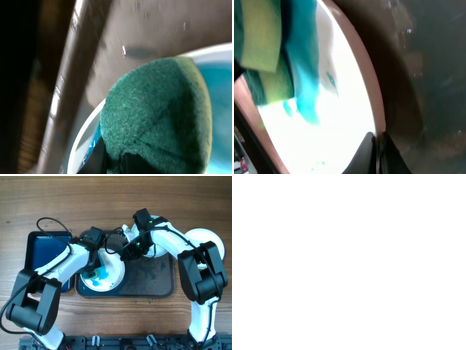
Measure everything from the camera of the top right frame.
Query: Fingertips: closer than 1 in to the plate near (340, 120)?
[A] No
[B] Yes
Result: [A] No
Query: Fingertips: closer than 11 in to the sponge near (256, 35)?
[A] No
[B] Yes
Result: [B] Yes
